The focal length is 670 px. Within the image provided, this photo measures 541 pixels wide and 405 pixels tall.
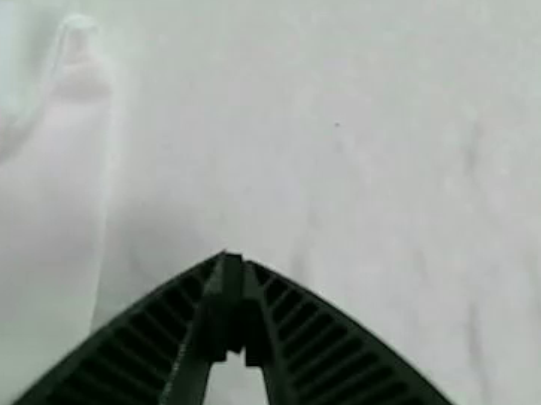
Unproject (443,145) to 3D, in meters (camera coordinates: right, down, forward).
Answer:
(0.041, -0.014, 0.160)

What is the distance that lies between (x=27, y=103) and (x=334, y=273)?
0.081 metres

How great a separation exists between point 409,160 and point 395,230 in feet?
0.057

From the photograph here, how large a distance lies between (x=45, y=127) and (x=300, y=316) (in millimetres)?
84

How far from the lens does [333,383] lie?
0.095m

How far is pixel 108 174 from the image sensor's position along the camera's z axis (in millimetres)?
163

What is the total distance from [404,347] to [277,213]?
0.136 ft

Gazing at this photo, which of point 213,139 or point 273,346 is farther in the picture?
point 213,139

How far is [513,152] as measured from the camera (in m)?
0.159

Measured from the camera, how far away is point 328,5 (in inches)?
6.75

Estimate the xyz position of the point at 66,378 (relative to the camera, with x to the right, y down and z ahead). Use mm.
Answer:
(-29, 25, 96)

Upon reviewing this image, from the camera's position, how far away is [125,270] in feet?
0.516

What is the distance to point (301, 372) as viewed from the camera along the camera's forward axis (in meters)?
0.098

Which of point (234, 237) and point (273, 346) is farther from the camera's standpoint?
point (234, 237)

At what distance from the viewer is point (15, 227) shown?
15.3 centimetres

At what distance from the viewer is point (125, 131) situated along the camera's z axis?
16.6 cm

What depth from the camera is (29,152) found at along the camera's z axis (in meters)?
0.158

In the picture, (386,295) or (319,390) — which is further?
(386,295)

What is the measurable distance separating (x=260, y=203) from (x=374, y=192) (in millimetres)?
27

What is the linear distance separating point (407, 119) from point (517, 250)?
0.130 ft

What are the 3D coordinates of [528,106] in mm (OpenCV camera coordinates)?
(62, -23, 162)
